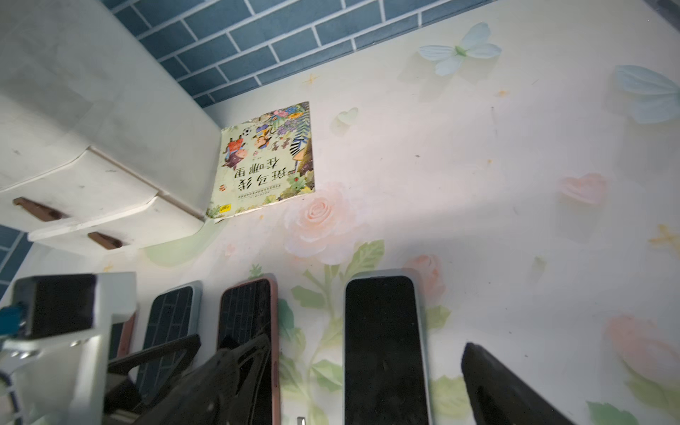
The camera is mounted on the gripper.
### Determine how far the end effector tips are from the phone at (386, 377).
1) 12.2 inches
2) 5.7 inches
2

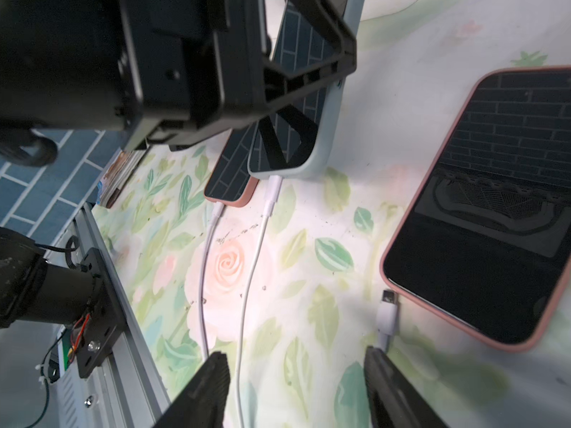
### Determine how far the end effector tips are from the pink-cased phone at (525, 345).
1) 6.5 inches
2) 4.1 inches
2

